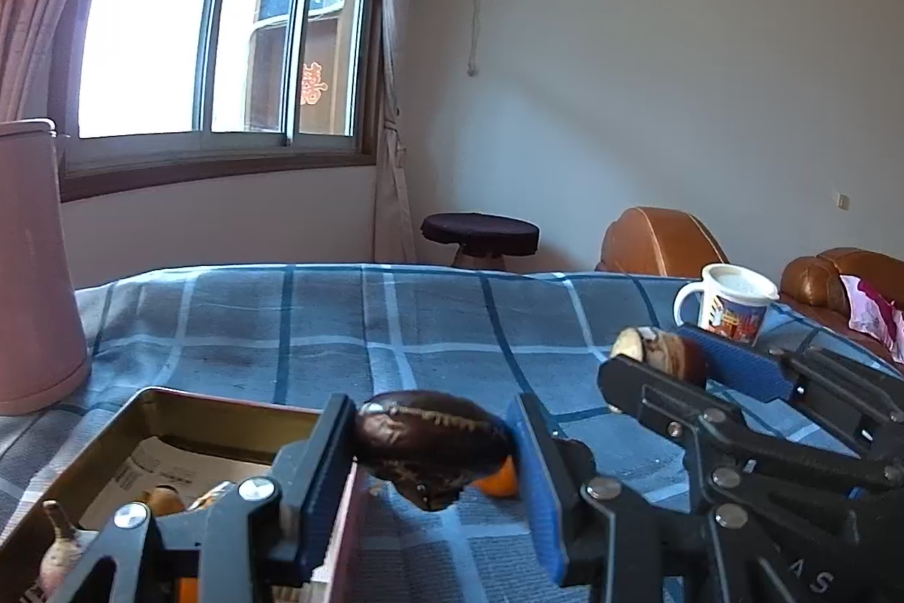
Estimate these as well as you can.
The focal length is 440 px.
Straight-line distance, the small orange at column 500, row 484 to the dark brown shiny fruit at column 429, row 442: 16 cm.
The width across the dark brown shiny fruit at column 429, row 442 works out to 3 cm.
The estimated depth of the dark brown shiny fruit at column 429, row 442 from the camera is 10 cm.
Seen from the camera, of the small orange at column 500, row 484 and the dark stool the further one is the dark stool.
